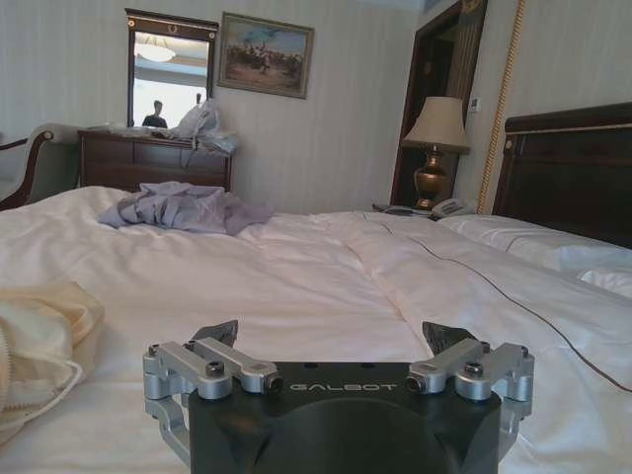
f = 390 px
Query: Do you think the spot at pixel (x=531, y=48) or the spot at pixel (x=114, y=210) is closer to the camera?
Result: spot at pixel (x=114, y=210)
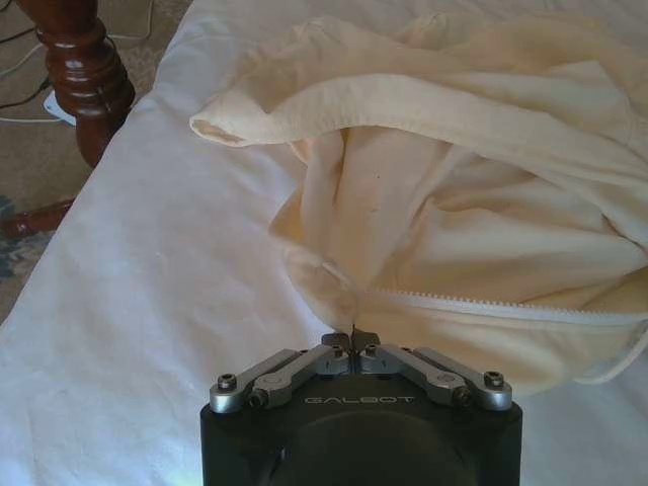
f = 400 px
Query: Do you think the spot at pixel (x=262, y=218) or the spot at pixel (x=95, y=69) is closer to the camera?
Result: spot at pixel (x=262, y=218)
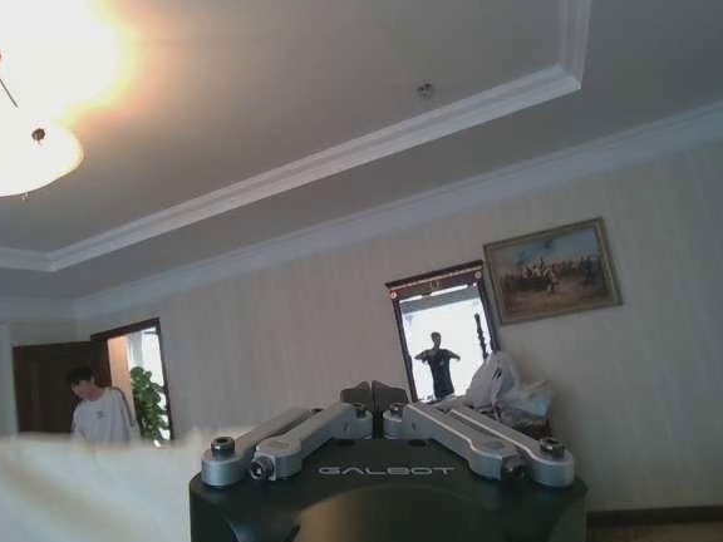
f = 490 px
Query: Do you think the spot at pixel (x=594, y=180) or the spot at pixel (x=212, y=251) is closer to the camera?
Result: spot at pixel (x=594, y=180)
